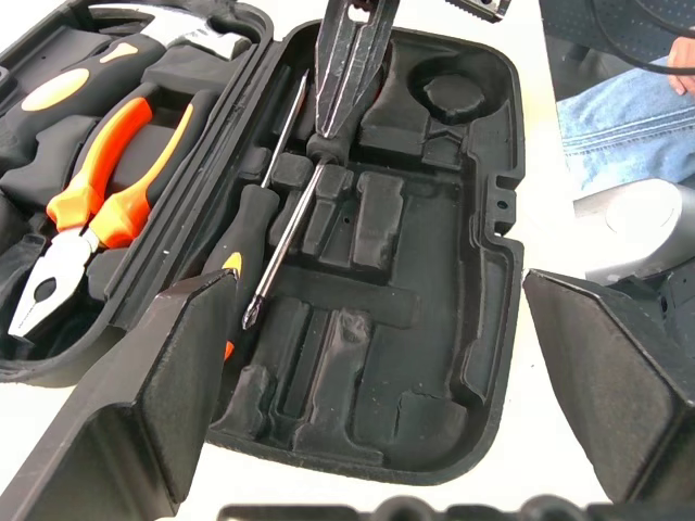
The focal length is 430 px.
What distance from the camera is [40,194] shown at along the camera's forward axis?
198mm

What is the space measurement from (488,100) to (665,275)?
0.267m

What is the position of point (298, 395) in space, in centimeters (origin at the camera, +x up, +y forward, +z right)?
(-5.2, 16.6, -1.9)

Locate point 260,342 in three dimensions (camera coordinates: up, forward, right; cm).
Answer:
(-3.3, 17.3, -3.5)

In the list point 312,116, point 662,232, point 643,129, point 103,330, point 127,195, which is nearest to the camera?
point 103,330

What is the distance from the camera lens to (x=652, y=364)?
6.1 cm

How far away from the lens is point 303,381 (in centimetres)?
17.0

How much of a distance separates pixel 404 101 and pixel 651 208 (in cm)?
26.7

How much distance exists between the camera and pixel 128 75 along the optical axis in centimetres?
24.0

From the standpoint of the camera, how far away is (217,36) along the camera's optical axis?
0.263m

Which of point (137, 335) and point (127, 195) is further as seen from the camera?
point (127, 195)

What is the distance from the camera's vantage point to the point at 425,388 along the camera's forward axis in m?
0.175

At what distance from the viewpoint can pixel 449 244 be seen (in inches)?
8.28

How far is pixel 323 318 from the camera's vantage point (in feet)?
0.610

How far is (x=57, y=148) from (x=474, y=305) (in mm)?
212

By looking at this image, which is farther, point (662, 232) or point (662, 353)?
point (662, 232)

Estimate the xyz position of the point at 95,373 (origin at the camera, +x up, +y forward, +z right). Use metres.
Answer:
(-0.017, 0.064, -0.037)

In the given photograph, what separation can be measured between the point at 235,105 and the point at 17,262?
0.406 feet

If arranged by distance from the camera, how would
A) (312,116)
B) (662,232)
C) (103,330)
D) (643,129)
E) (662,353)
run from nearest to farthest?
(662,353) < (103,330) < (312,116) < (662,232) < (643,129)

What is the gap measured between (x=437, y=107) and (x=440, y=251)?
9.0 cm

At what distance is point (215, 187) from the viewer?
19.9 centimetres

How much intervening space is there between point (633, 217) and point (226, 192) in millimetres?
351

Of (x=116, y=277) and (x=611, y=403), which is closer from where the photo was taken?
(x=611, y=403)
